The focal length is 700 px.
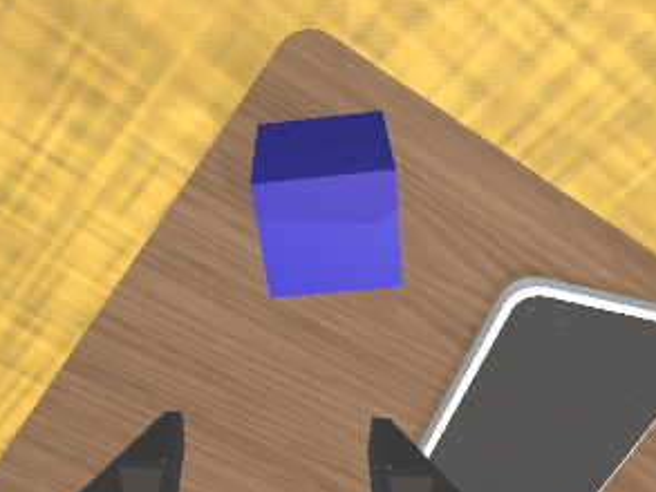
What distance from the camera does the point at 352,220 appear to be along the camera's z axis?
0.17m

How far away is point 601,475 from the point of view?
260mm

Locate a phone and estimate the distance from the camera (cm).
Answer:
[558,403], 23.9 cm

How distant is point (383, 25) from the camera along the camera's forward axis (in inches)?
6.91

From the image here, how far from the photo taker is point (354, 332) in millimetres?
231

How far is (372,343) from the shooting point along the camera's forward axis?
23.4cm

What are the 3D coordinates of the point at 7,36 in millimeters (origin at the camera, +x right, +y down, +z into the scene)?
(-82, -54, 173)

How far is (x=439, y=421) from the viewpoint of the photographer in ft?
0.81

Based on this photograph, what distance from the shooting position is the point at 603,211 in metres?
0.21

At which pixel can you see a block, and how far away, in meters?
(328, 204), 0.164 meters

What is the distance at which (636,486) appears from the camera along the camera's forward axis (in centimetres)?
27.7

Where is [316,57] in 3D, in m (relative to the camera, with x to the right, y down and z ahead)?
(-0.003, -0.048, 0.179)
